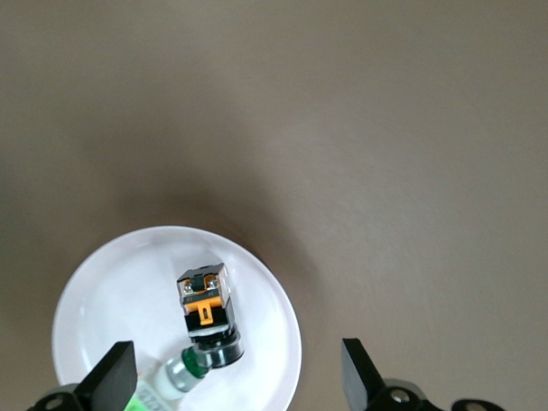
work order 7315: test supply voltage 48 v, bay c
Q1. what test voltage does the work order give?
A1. the work order gives a test voltage of 48 v.

Q2. How far the fingers are from the spot at 97,299? Round it.
A2. 15 cm

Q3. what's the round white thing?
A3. a plate

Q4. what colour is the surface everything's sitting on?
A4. it's a brownish grey.

Q5. Report fingertip-to-spot at 165,387 range. Round it.
A5. 12 cm

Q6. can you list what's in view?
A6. a plate, a black and orange electrical-looking part, a piece with a green ring, and two black gripper fingers

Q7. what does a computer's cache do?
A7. it keeps often-used data close at hand so it can be reached faster.

